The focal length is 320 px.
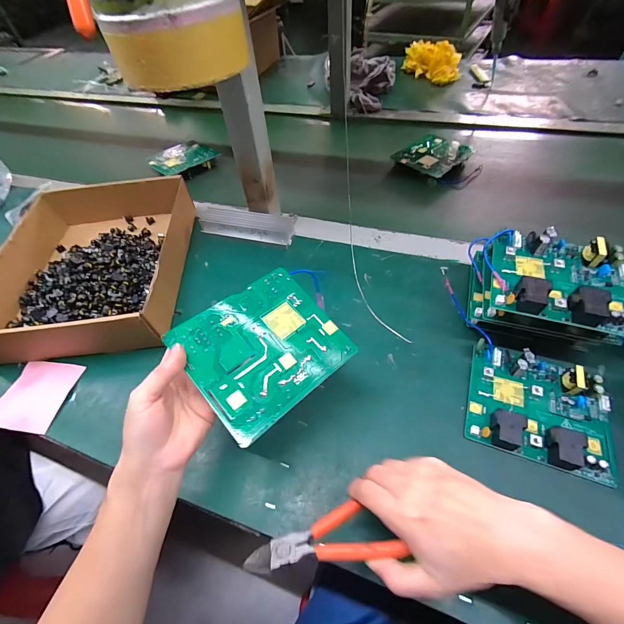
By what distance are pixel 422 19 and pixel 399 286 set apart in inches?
53.77

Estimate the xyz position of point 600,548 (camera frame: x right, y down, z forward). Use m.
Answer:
(0.176, 0.144, 0.195)

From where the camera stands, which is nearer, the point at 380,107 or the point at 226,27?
the point at 226,27

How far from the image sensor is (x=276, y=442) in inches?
13.23

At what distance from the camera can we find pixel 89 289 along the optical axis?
0.436 m

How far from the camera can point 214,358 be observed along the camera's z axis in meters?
0.267

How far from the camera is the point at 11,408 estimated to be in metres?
0.368

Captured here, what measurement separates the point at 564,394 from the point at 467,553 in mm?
228

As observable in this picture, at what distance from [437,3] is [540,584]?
1635 mm

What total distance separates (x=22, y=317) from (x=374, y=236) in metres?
0.524

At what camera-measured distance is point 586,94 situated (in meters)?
0.749

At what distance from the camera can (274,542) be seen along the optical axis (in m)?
0.246

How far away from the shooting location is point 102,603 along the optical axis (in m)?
0.229

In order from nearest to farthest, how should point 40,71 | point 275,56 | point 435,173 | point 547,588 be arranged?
point 547,588 < point 435,173 < point 275,56 < point 40,71

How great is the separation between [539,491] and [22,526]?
694 millimetres

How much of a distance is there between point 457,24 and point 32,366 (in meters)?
1.585

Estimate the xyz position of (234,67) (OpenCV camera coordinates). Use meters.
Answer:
(-0.072, -0.227, 0.296)

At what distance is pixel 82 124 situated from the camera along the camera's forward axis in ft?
4.877

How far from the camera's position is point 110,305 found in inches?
17.09

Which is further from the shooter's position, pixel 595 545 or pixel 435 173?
pixel 435 173

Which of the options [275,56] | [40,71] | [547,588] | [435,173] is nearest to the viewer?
[547,588]

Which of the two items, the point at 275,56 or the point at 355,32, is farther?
the point at 275,56

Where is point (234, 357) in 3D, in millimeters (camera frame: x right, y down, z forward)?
(-66, 39, 271)
